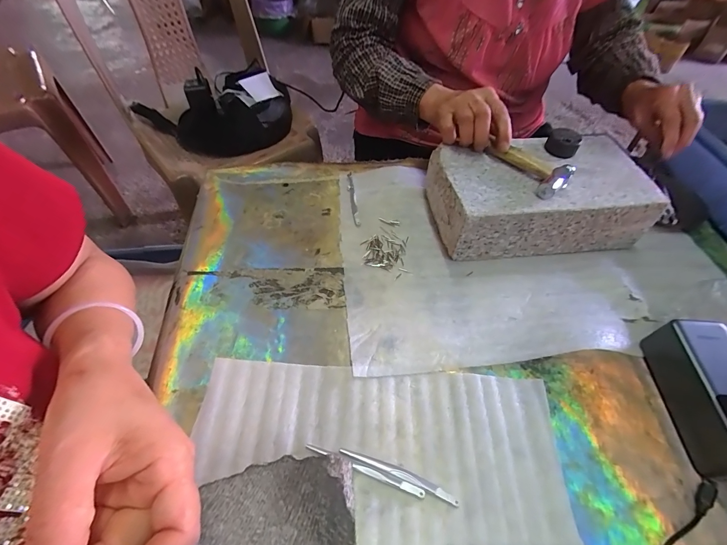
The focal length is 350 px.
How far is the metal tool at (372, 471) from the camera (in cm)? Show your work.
Opposite edges: (306, 444), (424, 495)
Actual size across the view: about 10.8 cm
Size in the image = sqrt((424 - 306)^2 + (495 - 444)^2) = 129 px
Distance from the camera = focal length * actual size / size in the image = 350 * 10.8 / 129 = 29.3 cm
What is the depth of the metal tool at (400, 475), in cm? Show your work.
Opposite edges: (341, 448), (458, 502)
Actual size across the view: about 10.7 cm
Size in the image = sqrt((458 - 341)^2 + (502 - 448)^2) = 129 px
Distance from the camera = focal length * actual size / size in the image = 350 * 10.7 / 129 = 29.0 cm
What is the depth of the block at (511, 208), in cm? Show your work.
Opposite edges: (429, 209), (664, 195)
Actual size across the view: about 30.3 cm
Size in the image = sqrt((664 - 429)^2 + (209 - 195)^2) = 235 px
Distance from the camera = focal length * actual size / size in the image = 350 * 30.3 / 235 = 45.1 cm
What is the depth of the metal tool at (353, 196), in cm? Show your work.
Opposite edges: (348, 173), (357, 227)
Actual size across the view: about 7.6 cm
Size in the image = sqrt((357 - 348)^2 + (227 - 173)^2) = 55 px
Distance from the camera = focal length * actual size / size in the image = 350 * 7.6 / 55 = 48.4 cm
